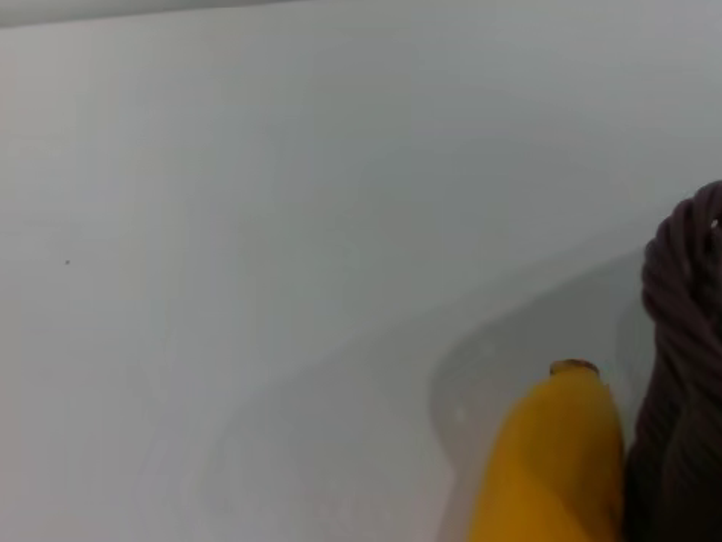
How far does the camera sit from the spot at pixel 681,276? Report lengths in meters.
About 0.200 meters.

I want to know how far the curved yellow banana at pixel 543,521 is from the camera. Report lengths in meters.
Around 0.239 meters.

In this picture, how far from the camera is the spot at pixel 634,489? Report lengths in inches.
It's roughly 10.4 inches from the lens.

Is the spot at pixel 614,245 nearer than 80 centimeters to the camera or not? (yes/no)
yes

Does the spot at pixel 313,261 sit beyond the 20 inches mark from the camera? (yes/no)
no

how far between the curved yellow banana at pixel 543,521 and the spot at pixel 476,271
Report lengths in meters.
Roughly 0.119 meters.

